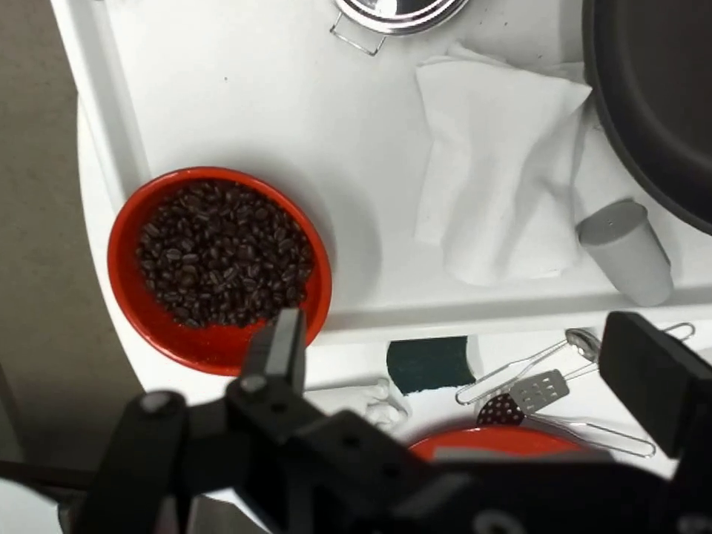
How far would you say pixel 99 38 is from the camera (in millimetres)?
383

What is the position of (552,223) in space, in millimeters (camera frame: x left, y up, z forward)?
(-137, 30, 381)

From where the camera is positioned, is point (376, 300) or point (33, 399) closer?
point (376, 300)

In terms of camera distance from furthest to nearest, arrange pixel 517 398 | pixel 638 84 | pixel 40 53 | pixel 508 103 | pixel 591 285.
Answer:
pixel 40 53
pixel 517 398
pixel 591 285
pixel 638 84
pixel 508 103

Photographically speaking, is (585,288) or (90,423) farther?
(90,423)

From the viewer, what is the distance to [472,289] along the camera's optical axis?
1.431 feet

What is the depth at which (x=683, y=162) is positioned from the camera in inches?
14.77

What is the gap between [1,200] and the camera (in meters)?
1.255

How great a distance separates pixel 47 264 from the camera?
1318mm

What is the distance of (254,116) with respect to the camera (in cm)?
40.3

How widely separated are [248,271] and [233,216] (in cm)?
4.6

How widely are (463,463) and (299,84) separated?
1.148 feet

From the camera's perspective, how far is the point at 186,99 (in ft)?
1.321

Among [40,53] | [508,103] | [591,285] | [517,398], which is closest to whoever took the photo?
[508,103]

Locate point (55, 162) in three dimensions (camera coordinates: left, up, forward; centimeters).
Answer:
(67.1, 23.4, 120.4)

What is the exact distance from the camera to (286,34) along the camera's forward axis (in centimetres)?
37.8

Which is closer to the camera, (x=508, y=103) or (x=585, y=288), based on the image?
(x=508, y=103)

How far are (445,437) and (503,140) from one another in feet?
0.850

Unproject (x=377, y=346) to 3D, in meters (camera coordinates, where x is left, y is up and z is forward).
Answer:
(-0.018, -0.067, 0.459)

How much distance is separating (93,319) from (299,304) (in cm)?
113.7

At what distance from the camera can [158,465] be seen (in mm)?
88

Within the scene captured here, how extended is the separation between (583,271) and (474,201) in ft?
0.370

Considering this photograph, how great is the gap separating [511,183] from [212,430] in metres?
0.289
